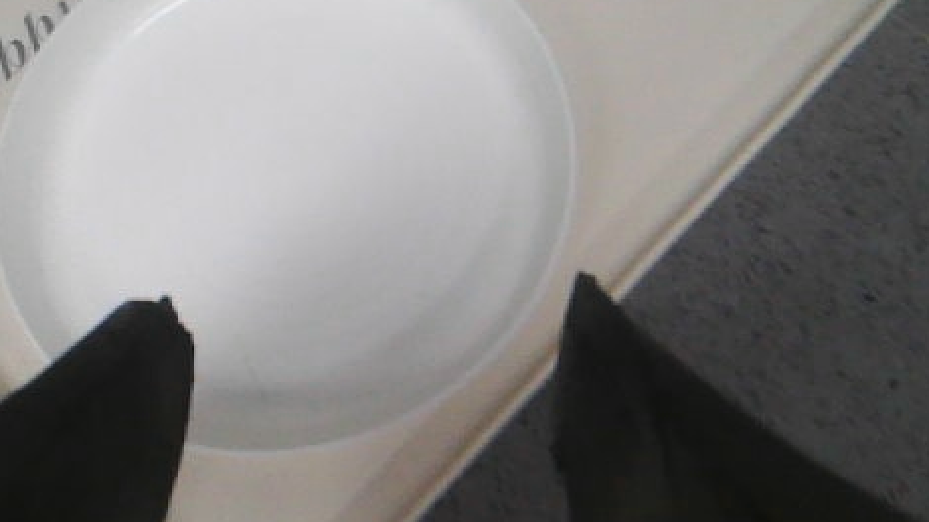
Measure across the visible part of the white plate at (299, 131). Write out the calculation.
True size: about 17.8 cm
Edges: (60, 33), (520, 318)
Size in pixels = sqrt((520 - 60)^2 + (318 - 33)^2) = 541 px
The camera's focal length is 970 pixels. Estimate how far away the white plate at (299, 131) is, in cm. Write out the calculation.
Distance from the camera = focal length * true size / size in pixels = 970 * 17.8 / 541 = 31.9 cm
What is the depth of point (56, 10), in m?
0.35
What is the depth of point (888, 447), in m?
0.28
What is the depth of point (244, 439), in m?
0.28
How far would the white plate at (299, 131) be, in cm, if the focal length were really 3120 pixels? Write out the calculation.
Distance from the camera = focal length * true size / size in pixels = 3120 * 17.8 / 541 = 102.7 cm
